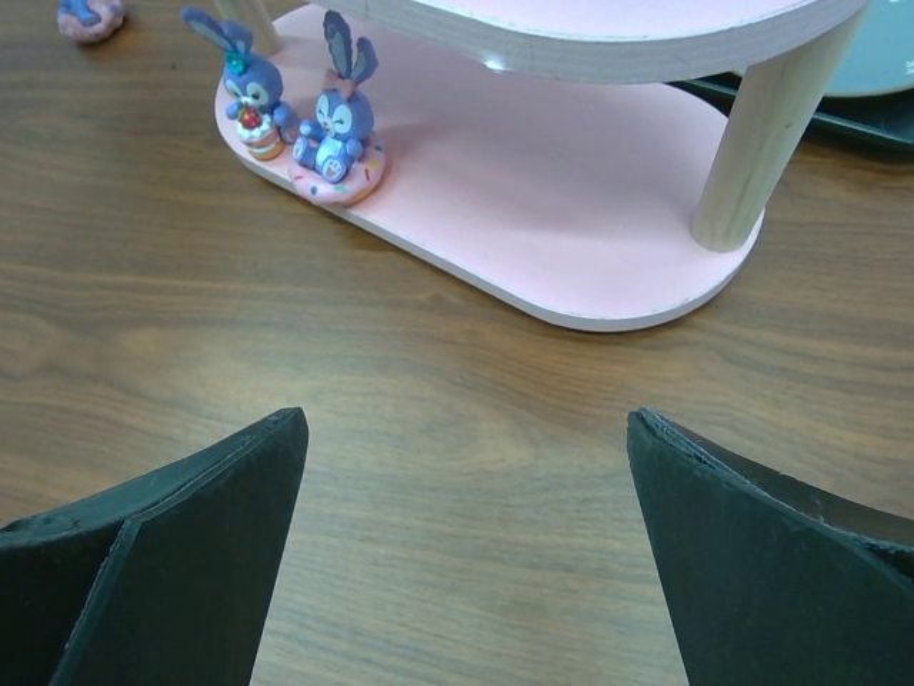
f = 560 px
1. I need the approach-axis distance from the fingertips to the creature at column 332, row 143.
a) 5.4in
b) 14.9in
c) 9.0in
c
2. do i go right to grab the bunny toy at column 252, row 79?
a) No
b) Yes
a
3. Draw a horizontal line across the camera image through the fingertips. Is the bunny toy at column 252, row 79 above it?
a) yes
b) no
a
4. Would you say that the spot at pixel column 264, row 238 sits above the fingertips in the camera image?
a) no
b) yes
b
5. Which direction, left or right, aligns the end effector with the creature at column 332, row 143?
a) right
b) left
b
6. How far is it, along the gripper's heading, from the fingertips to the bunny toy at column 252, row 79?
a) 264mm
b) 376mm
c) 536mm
a
